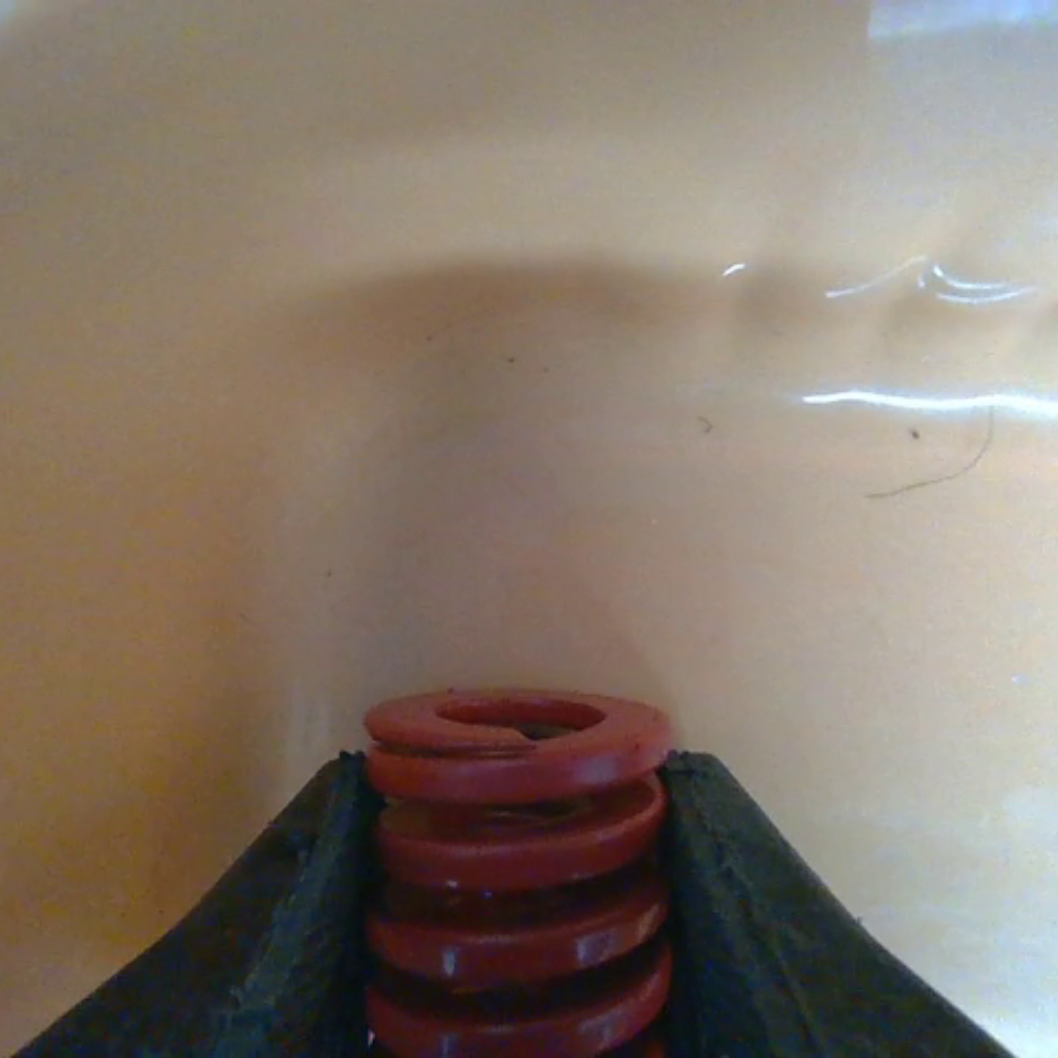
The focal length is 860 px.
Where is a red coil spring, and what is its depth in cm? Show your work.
Location: (514, 920)
Edge pixels: (386, 875), (657, 875)
Span in the image = 657 - 386 = 271 px
Real span ≈ 2.4 cm
Distance = focal length · real span / span in the image = 860 · 2.4 / 271 = 7.6 cm
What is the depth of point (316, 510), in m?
0.099
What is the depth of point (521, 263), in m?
0.093
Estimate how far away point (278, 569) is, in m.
0.099
